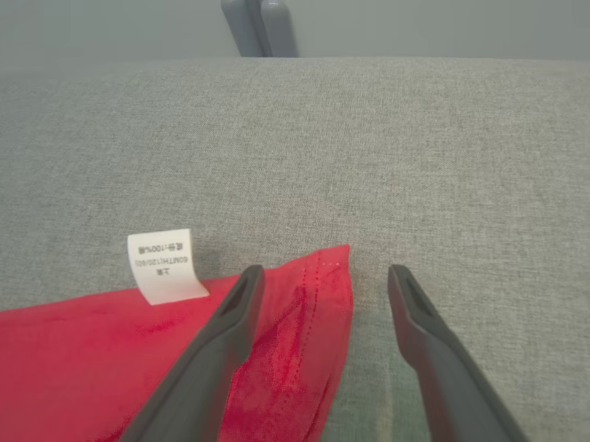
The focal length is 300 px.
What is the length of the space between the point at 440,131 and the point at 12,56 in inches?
33.88

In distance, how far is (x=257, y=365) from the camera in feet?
0.365

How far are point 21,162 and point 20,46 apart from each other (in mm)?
625

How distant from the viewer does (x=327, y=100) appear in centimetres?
18.0

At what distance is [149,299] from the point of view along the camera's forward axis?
0.125 m

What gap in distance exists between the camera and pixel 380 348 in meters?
0.113

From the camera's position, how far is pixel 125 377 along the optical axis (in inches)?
4.70

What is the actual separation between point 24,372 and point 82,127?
5.89 inches

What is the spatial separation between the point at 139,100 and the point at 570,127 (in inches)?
9.93

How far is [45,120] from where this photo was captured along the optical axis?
222mm

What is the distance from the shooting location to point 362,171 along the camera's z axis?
0.499 feet

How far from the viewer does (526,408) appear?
0.095 m

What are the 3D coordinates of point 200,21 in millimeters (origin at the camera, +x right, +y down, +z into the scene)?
(-146, -310, 502)

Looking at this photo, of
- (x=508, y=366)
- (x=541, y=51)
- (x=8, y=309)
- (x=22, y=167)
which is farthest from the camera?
(x=541, y=51)

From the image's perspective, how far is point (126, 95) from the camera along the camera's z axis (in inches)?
8.57

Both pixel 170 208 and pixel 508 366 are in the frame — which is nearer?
pixel 508 366

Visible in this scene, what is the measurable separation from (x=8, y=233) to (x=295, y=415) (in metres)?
0.185

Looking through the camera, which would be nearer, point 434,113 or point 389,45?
point 434,113

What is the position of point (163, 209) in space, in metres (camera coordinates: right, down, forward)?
(-0.067, -0.006, 0.162)

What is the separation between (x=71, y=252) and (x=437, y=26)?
0.475 meters

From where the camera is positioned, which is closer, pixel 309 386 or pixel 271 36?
pixel 309 386

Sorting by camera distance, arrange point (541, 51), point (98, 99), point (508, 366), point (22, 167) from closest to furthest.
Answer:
point (508, 366) < point (22, 167) < point (98, 99) < point (541, 51)

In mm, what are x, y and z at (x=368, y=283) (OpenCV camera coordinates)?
(31, 27, 125)
